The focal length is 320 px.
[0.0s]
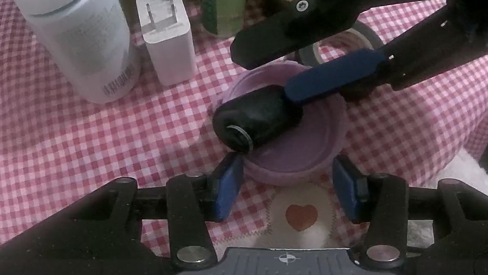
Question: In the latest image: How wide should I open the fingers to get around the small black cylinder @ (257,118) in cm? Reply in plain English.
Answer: 2.8 cm, roughly.

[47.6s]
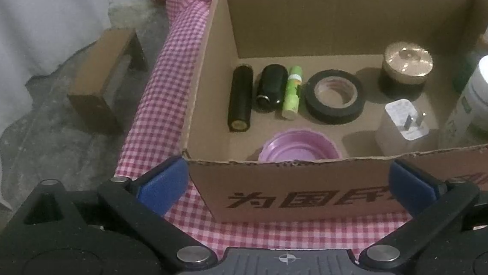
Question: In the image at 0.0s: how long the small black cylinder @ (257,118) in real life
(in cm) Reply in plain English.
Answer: Approximately 4.2 cm.

